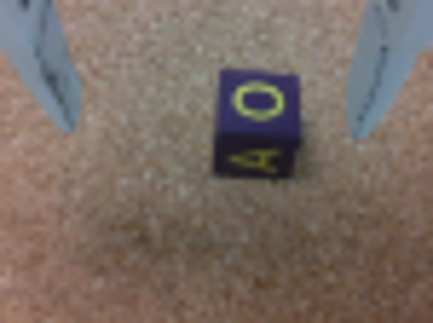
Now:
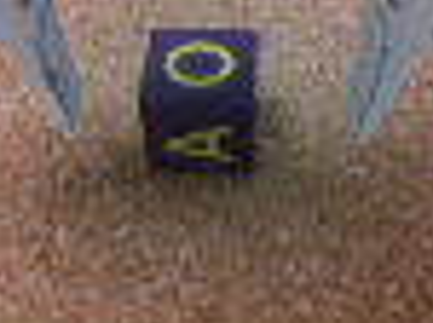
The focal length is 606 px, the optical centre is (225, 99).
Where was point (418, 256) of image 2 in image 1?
[408, 244]
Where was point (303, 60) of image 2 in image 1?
[321, 87]
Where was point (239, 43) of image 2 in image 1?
[286, 84]
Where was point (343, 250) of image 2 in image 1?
[356, 238]
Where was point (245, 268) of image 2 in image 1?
[287, 250]
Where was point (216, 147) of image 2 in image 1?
[266, 161]
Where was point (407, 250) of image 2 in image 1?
[400, 239]
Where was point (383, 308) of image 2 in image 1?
[384, 280]
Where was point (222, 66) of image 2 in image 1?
[275, 103]
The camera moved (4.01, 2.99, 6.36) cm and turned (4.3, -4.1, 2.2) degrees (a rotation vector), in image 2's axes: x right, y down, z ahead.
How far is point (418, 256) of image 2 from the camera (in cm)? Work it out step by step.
Match in image 1: (408, 244)
Lens distortion: small
Corrected for the turn = (408, 244) rotated by (-4.3, 4.1, -2.2) degrees = (468, 289)
Disparity in x = 468 − 418 = 50 px
Pixels from centre = 468 − 225 = 243 px
Depth = (focal length × move right − pixels from centre × move ahead) ÷ disparity = (606 × 4.01 − 243 × 6.36) ÷ 50 = (2430.06 − 1545.48) ÷ 50 = 884.58 ÷ 50 = 17.7 cm
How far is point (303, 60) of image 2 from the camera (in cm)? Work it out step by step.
Match in image 1: (321, 87)
Lens distortion: small
Corrected for the turn = (321, 87) rotated by (-4.3, 4.1, -2.2) degrees = (367, 128)
Disparity in y = 128 − 60 = 68 px
Pixels from centre = 128 − 99 = 29 px
Depth = (focal length × move down − pixels from centre × move ahead) ÷ disparity = (606 × 2.99 − 29 × 6.36) ÷ 68 = (1811.94 − 184.44) ÷ 68 = 1627.5 ÷ 68 = 23.9 cm
